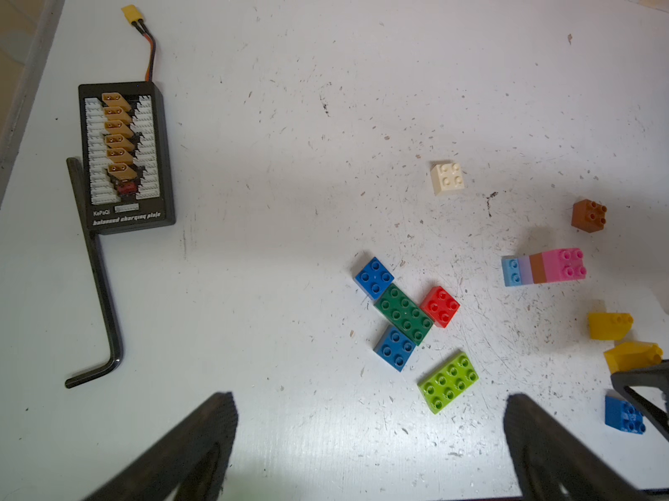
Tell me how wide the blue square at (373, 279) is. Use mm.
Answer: Around 32 mm, I'd say.
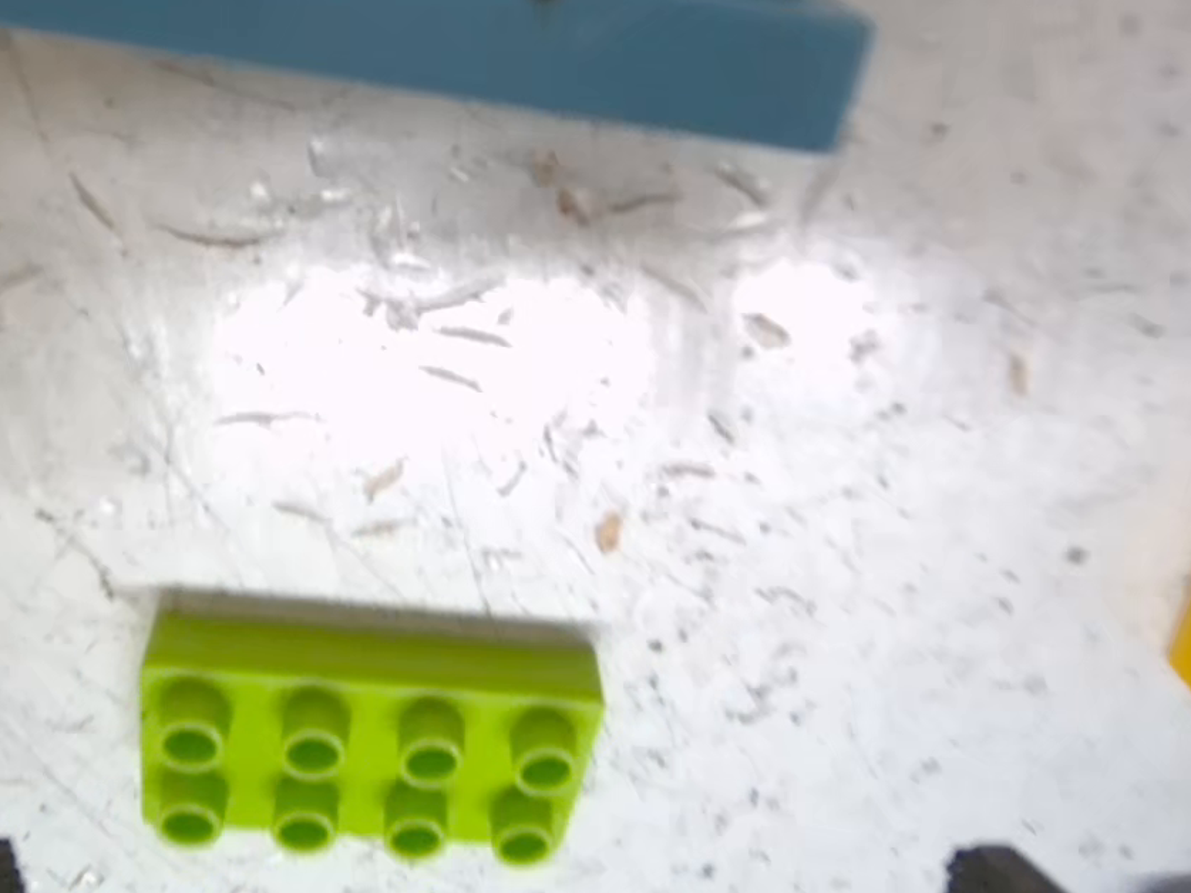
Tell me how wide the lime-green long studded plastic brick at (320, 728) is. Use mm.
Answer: Around 31 mm, I'd say.
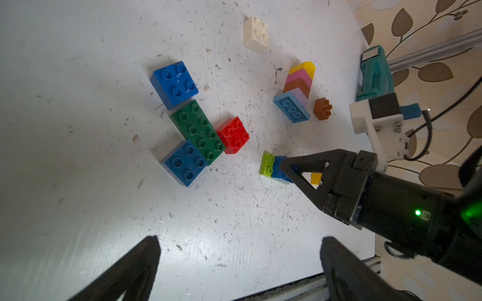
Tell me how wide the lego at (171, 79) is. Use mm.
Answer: Around 35 mm, I'd say.
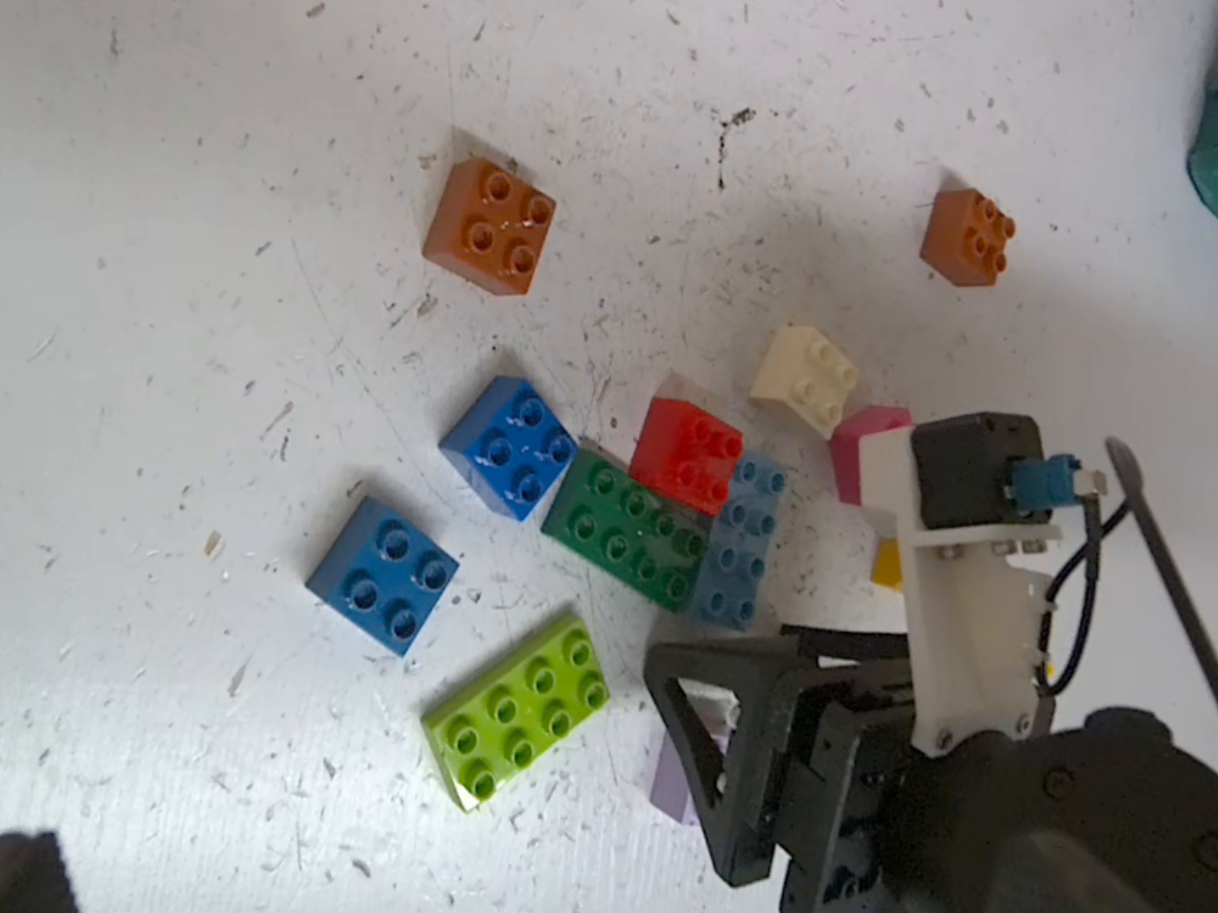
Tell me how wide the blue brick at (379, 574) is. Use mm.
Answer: Around 36 mm, I'd say.
